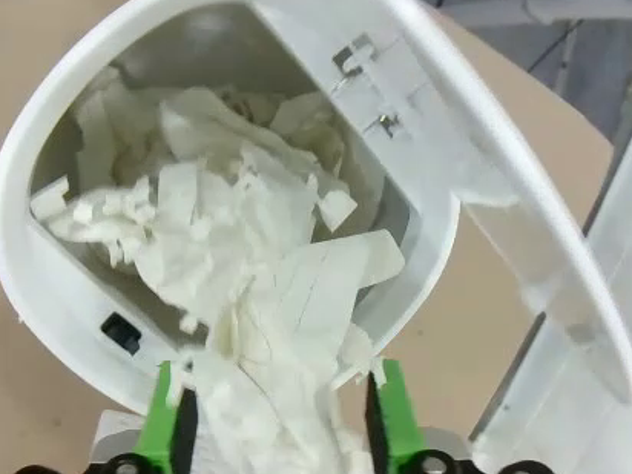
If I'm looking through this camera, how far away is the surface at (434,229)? 177 millimetres
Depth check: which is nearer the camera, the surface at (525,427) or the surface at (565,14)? the surface at (565,14)
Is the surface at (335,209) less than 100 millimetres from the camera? no
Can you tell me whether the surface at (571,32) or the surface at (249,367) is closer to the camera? the surface at (249,367)
